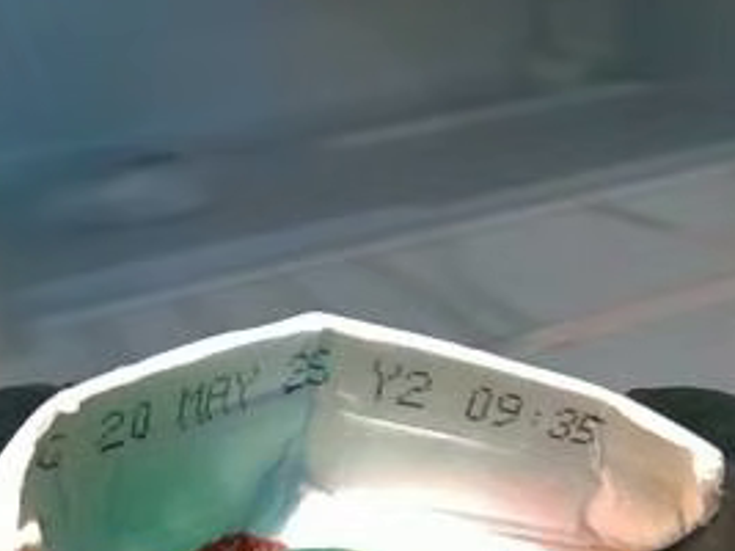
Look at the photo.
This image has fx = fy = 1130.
Question: Which lies at the greater depth: point (130, 210) or point (139, 392)?
Answer: Point (130, 210) is deeper.

Question: How far away does point (339, 241) sit from the point where this was shot?
Answer: Depth: 382 millimetres.

Question: Let me know whether point (634, 414) is farther from the camera than 200 millimetres.
Answer: no

